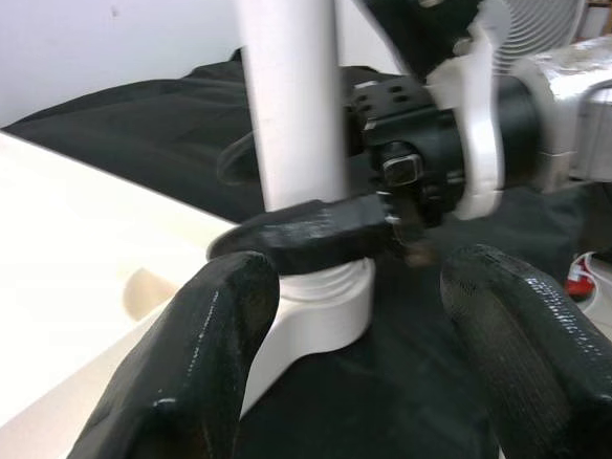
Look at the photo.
I want to know how far pixel (503,402) is from the camera.
A) 7 cm
B) 3 cm
A)
From pixel (375,421), how far is pixel (293,354)?
A) 5 cm
B) 11 cm
A)
Tell me how far into the scene pixel (411,191) sits, measured from the camera.
A) 8 cm
B) 17 cm
C) 4 cm
B)
Estimate the camera's range to pixel (375,421).
A) 21 cm
B) 42 cm
A)
Is pixel (355,96) in excess of 10 cm from the lens?
A) Yes
B) No
A)
From the camera, how far is pixel (293,354)?
A) 36 cm
B) 24 cm
C) 15 cm
B)
Quick one: pixel (231,355) nearer the lens than pixel (348,252)?
A) No
B) Yes
B)
Estimate the real-world distance between pixel (503,402) and pixel (231,355).
A) 10 cm
B) 4 cm
C) 20 cm
B)
